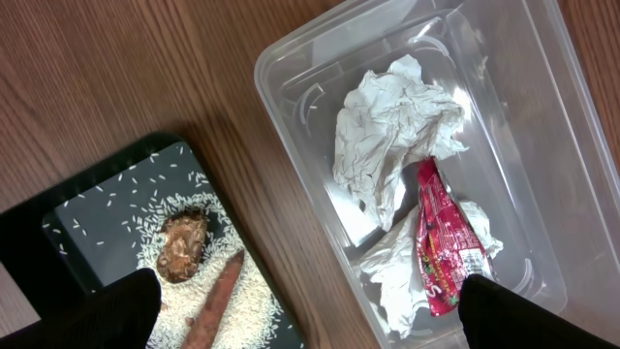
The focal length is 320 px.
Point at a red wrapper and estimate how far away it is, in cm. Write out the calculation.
Pixel: (449, 246)
Opposite edges: (417, 241), (470, 228)
Apparent span = sqrt((470 - 417)**2 + (241 - 228)**2) = 55 px
Actual span ~ 4.7 cm
Distance = focal length * actual span / apparent span = 320 * 4.7 / 55 = 27.3 cm
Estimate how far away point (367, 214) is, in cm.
29.3
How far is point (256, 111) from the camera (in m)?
0.294
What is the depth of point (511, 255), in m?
0.317
